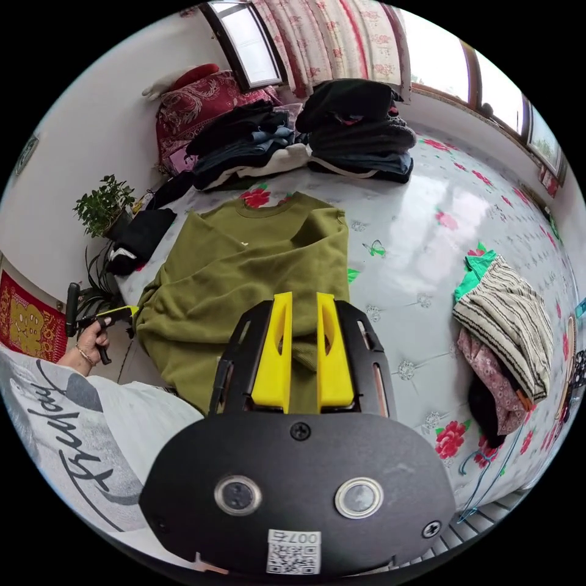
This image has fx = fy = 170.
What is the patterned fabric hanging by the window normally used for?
Covering the window to block light
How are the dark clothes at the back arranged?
Folded and stacked in piles
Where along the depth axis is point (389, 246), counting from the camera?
About 13.9 in.
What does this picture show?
A fisheye view from a gripper with yellow fingers facing a green top laid on a floral-patterned surface, with piles of clothes around it and windows behind.
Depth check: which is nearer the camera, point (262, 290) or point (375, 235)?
Point (262, 290).
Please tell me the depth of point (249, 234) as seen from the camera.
About 17.5 in.
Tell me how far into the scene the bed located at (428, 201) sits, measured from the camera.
About 15.4 in.
